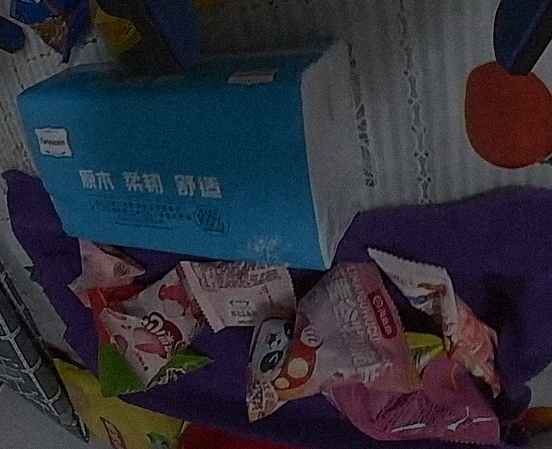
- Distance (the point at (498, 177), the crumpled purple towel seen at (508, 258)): 4.1 cm
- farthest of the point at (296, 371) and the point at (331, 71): the point at (296, 371)
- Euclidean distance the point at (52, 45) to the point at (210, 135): 13.5 cm
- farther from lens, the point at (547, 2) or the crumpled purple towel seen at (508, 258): the crumpled purple towel seen at (508, 258)
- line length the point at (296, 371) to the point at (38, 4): 23.0 cm
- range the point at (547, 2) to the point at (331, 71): 12.4 cm
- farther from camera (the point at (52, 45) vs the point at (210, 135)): the point at (52, 45)
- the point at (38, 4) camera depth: 22.8 cm
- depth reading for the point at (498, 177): 21.6 cm
